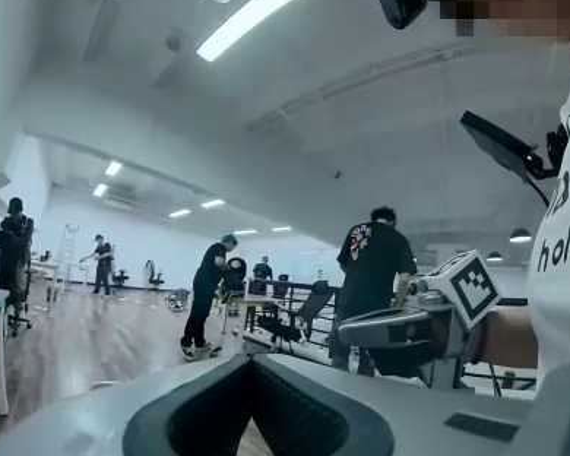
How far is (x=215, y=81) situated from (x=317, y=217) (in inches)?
144.58

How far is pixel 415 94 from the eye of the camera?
8.810ft

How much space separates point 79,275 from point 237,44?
7049 mm

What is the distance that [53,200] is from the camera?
4.030 metres

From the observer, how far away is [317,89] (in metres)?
2.717

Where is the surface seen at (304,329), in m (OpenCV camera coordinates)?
(0.239, 1.102, 2.280)

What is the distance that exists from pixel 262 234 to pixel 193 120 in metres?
3.507

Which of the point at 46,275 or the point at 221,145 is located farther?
the point at 46,275

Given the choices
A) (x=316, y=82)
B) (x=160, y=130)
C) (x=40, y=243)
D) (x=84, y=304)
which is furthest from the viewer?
(x=40, y=243)

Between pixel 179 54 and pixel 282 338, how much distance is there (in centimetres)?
329.7

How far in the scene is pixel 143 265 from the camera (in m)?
5.468

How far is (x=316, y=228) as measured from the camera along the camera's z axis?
530.4 cm

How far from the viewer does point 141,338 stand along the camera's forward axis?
2.326 metres

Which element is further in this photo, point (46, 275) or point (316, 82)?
point (46, 275)

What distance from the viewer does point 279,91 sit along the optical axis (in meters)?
2.768

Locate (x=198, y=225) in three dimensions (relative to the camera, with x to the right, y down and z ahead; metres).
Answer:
(-2.476, -0.088, 5.996)

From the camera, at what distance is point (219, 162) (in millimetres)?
3124

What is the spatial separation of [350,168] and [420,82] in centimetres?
235.1

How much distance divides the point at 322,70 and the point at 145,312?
511.5cm

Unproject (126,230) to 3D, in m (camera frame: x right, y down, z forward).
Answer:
(-4.502, -0.009, 5.321)

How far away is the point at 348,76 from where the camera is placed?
8.108 feet

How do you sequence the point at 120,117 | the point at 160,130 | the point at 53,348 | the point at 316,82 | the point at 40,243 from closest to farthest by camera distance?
1. the point at 53,348
2. the point at 120,117
3. the point at 160,130
4. the point at 316,82
5. the point at 40,243

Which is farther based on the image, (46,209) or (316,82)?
(46,209)
